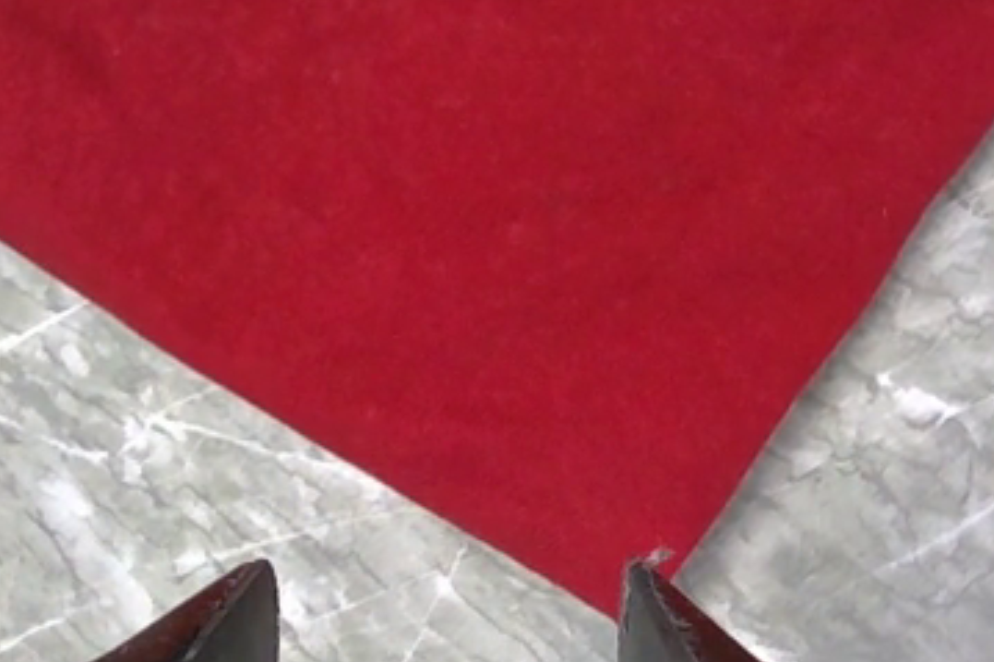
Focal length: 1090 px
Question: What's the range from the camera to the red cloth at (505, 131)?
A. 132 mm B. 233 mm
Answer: B.

